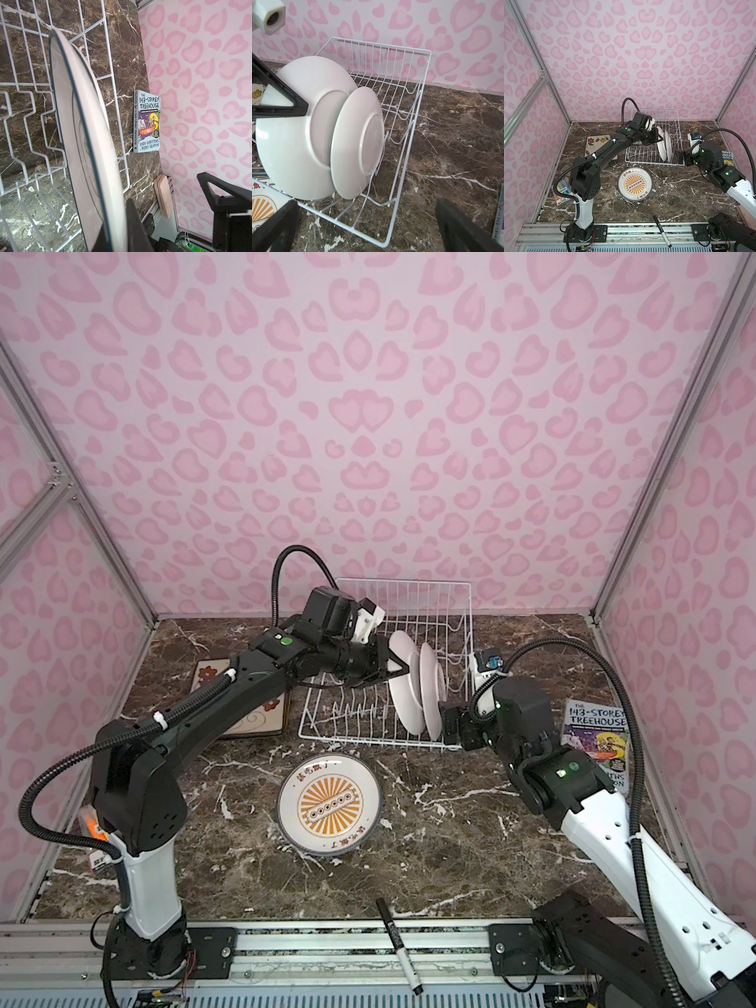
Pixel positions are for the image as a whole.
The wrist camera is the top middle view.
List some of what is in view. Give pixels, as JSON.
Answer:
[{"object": "white wire dish rack", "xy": [407, 135]}]

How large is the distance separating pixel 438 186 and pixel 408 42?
0.402 m

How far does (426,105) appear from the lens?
0.463 metres

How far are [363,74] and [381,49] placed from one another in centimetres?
10.8

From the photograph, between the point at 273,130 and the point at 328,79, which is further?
the point at 328,79

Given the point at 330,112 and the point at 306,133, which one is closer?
the point at 306,133

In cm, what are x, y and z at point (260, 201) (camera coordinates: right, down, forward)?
(-26.2, 15.8, 28.9)

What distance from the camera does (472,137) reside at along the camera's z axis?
404 mm

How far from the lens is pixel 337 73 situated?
20.6cm

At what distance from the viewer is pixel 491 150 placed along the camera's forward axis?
38.5 cm

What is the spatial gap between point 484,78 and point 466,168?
31.6cm

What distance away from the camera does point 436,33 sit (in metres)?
0.430

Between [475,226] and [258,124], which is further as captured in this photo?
[258,124]

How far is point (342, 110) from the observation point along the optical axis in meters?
0.177

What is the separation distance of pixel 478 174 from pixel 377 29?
47.1cm

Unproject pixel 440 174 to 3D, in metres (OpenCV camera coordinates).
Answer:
(0.145, 0.109, 0.348)

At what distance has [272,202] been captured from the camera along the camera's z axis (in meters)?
0.289

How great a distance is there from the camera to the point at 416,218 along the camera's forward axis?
11.77 inches
